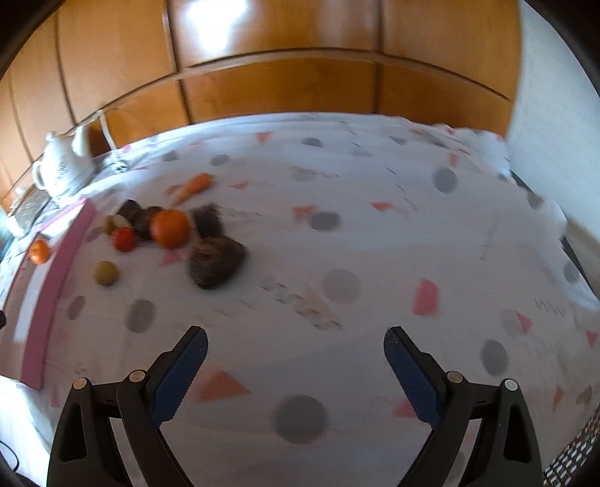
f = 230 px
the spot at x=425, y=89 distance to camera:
12 inches.
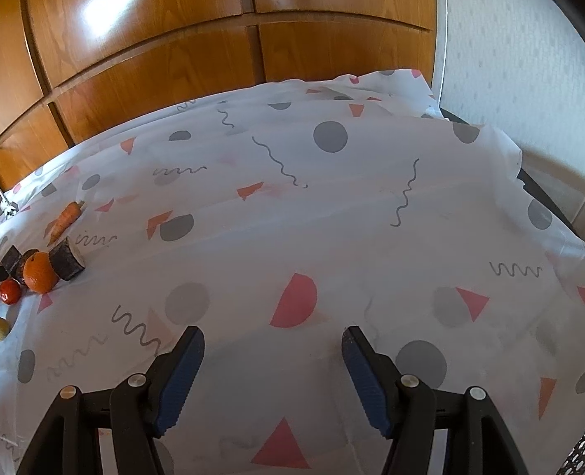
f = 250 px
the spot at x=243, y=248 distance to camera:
7 inches.
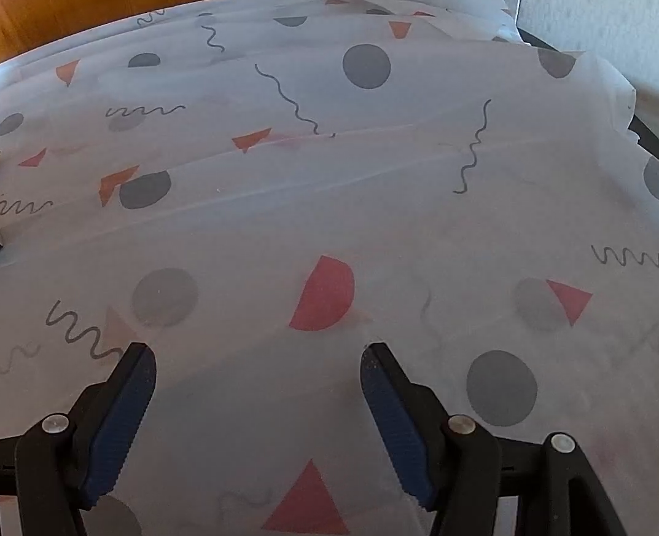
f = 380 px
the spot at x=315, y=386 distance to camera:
5 inches.
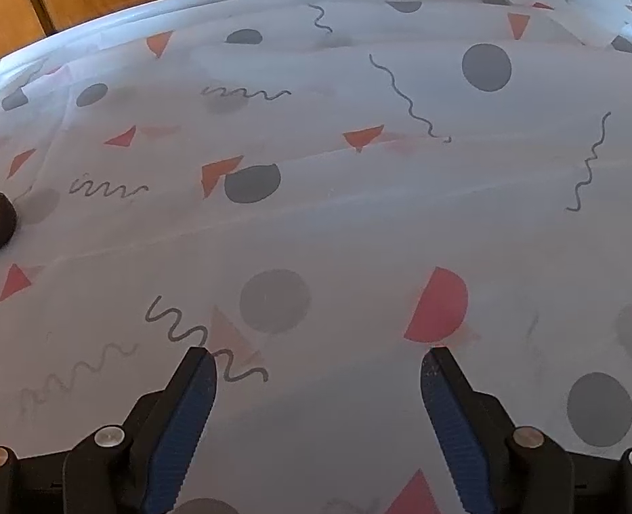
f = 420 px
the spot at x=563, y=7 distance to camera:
12 inches.
